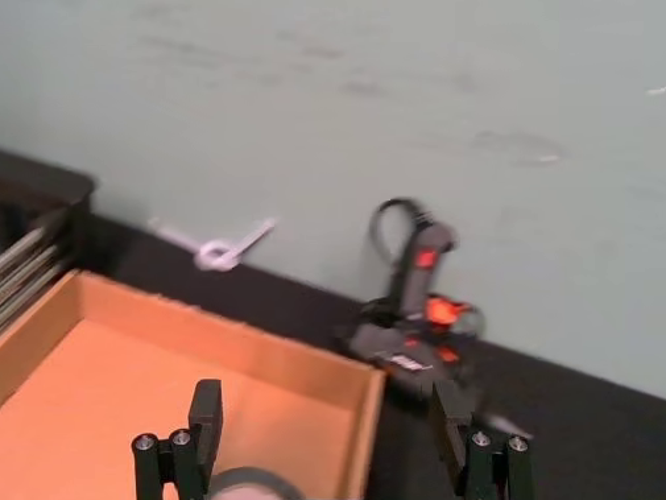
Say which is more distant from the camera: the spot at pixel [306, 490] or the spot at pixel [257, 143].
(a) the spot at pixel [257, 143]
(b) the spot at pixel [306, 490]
a
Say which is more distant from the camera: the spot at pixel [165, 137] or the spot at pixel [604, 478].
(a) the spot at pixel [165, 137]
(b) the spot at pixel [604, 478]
a
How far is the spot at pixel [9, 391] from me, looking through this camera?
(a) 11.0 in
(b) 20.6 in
a
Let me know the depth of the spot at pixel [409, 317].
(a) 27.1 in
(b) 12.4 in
b
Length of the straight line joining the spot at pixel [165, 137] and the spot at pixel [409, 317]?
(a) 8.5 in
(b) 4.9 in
a
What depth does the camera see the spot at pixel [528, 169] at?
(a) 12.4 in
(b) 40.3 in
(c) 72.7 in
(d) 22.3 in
a
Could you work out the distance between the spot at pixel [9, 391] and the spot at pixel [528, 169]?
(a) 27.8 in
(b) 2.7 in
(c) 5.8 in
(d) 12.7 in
d
